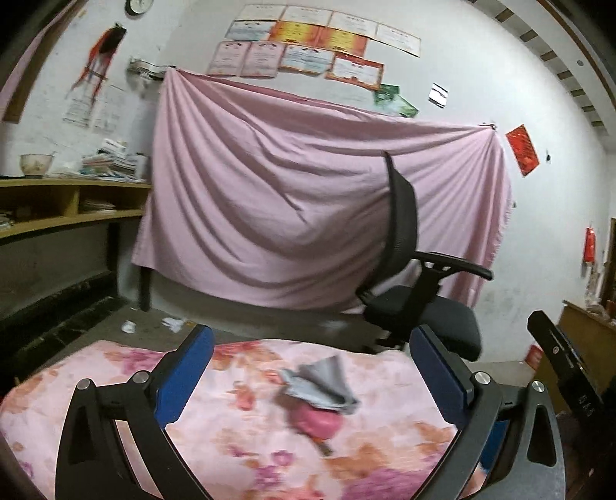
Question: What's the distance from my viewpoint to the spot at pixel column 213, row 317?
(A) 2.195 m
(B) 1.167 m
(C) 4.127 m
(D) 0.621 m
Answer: B

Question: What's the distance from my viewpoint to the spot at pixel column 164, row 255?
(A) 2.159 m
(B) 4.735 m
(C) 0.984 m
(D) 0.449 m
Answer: C

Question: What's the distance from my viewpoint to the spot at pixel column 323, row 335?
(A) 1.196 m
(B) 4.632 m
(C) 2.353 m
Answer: A

